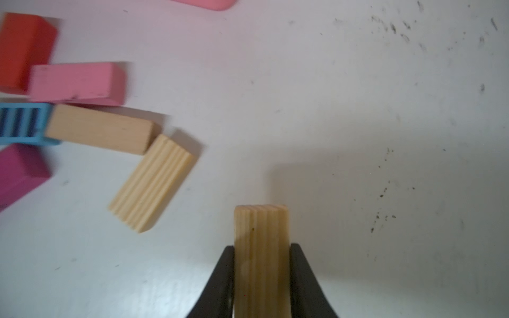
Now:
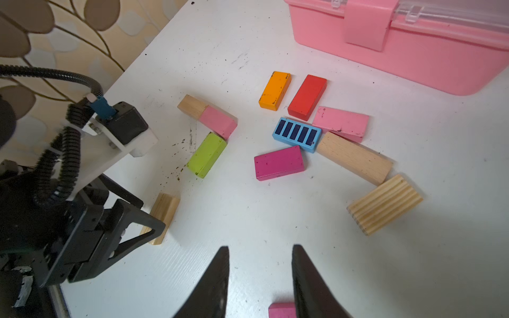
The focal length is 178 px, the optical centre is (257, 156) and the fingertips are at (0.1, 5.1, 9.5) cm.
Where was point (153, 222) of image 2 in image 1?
out of view
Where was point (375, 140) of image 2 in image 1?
[141, 96]
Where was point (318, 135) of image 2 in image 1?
[45, 114]
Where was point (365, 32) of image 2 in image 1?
out of view
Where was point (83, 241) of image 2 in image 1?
out of view
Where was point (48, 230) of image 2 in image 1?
out of view
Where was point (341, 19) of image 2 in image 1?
out of view
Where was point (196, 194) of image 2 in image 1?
out of view
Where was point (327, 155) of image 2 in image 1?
[73, 141]
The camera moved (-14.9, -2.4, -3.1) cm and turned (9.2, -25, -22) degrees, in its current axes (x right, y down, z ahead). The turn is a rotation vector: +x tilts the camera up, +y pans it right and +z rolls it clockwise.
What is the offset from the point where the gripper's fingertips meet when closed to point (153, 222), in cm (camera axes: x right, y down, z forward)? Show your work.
Match in image 1: out of view, so can't triangulate
Depth ≈ 21.7 cm
Right of the camera ≈ -12.7 cm
Down from the camera ≈ 7.6 cm
From the fingertips = (right, down, depth) - fingertips = (-12.7, 7.6, 21.7) - (0.1, 5.1, 9.5) = (-12.8, 2.5, 12.2) cm
Would the fingertips close on that exact spot? no
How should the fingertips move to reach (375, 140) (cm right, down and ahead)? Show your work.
Match in image 1: (141, 96)
Lens distortion: small
Without the rotation = (141, 96) rotated by (-9.2, 25, 22) degrees = (252, 113)
Parallax in x = 252 - 375 = -123 px
Pixels from centre = 252 - 257 = -5 px
Depth = (focal length * move right - pixels from centre * move ahead) / parallax = (178 * (-14.9) - (-5) * (-3.1)) / (-123) = (-2652.2 - 15.5) / (-123) = -2667.7 / (-123) = 21.7 cm
Right of the camera ≈ 14.3 cm
Down from the camera ≈ -1.7 cm
From the fingertips = (right, down, depth) - fingertips = (14.3, -1.7, 21.7) - (0.1, 5.1, 9.5) = (14.2, -6.8, 12.2) cm
Would the fingertips close on that exact spot? no
